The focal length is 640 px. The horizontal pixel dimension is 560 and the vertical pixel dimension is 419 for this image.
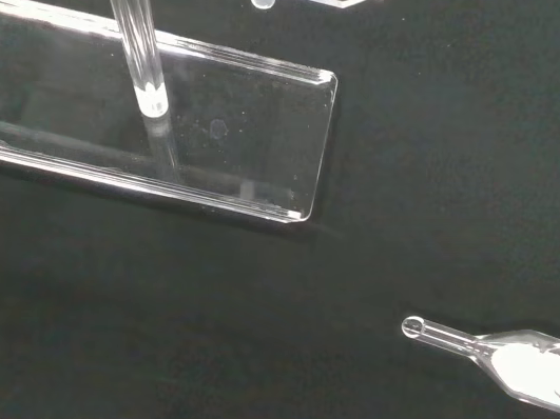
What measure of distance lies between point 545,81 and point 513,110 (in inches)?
1.25

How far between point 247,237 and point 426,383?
0.122 m

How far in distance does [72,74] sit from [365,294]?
20.9 cm

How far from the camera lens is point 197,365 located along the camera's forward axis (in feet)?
1.079

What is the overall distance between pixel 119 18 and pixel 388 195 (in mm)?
174

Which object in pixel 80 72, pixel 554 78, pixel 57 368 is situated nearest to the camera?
pixel 57 368

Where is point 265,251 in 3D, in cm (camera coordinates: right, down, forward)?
(-0.8, 2.3, 35.1)

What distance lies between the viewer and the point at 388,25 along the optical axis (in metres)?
0.407

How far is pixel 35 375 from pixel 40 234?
0.237 feet

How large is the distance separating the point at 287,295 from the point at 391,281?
5.8 centimetres

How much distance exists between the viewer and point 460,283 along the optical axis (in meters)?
0.354

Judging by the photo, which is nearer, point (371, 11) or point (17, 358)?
point (17, 358)

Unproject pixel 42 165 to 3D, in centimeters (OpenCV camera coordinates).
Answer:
(-12.9, -2.4, 35.7)

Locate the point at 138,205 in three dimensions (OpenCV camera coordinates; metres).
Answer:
(-0.077, -0.002, 0.354)

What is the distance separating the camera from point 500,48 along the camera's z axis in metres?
0.408

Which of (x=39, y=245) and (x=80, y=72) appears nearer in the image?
(x=39, y=245)

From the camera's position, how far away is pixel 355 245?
0.357m

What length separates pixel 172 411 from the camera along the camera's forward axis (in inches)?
12.64

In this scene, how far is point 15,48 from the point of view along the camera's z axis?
1.241 ft

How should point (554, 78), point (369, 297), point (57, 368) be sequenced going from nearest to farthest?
1. point (57, 368)
2. point (369, 297)
3. point (554, 78)

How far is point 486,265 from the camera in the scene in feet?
1.178

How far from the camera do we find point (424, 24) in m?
0.409
